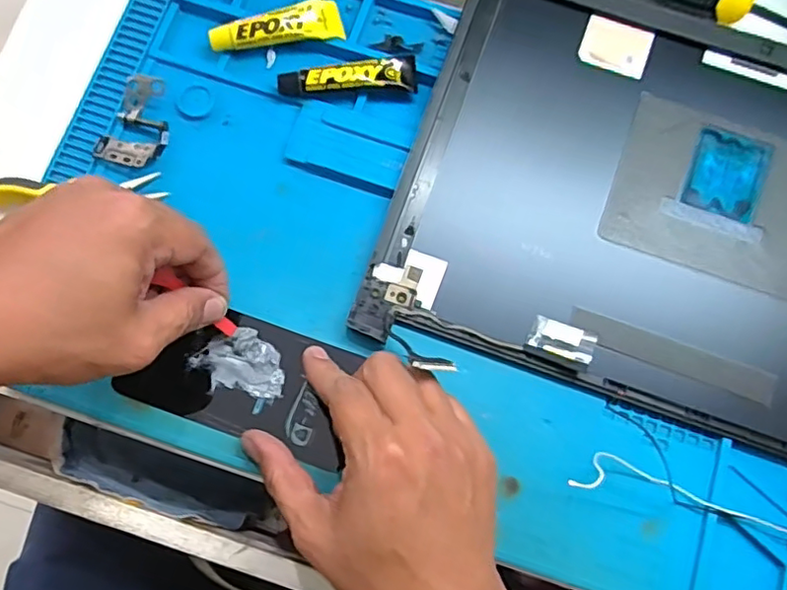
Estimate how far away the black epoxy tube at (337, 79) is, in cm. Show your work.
Edges: (276, 81), (415, 75)
Actual span ~ 8.7 cm
Span in the image = sqrt((415 - 276)**2 + (81 - 75)**2) = 139 px
Focal length ~ 600 px
Depth = focal length * actual span / span in the image = 600 * 8.7 / 139 = 37.6 cm
